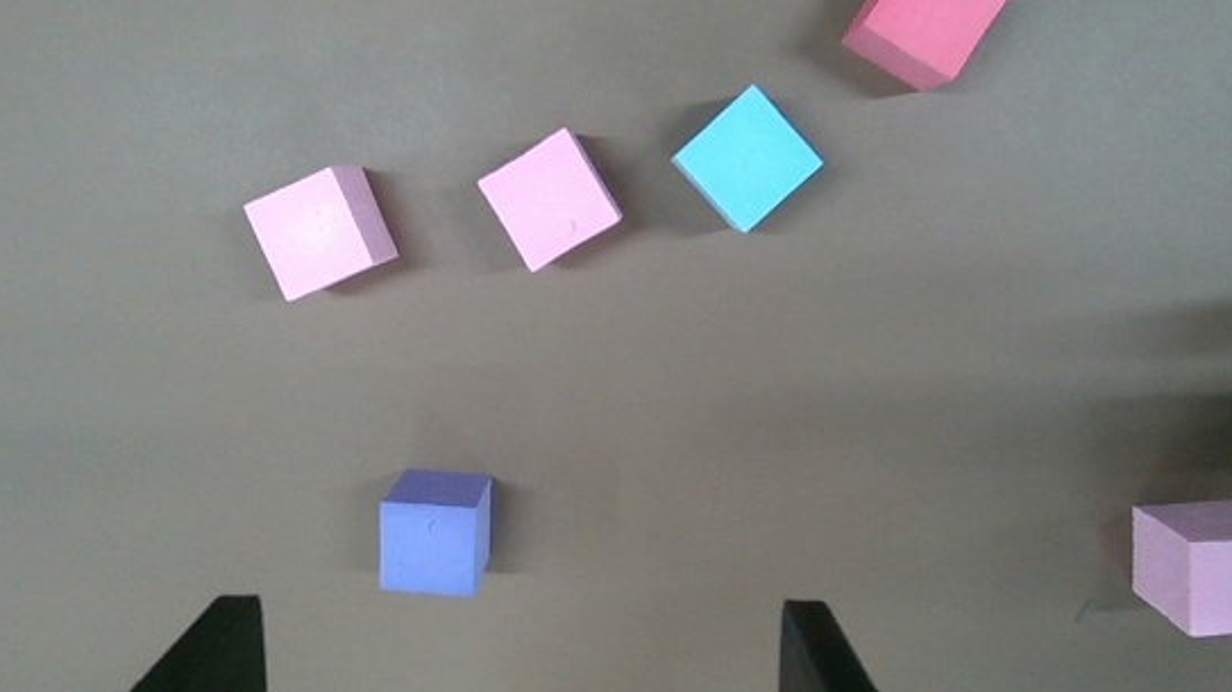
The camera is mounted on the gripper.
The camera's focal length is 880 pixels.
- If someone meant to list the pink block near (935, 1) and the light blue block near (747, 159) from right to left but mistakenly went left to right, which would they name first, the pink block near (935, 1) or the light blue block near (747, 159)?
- The light blue block.
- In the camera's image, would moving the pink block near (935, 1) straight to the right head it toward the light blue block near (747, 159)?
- No.
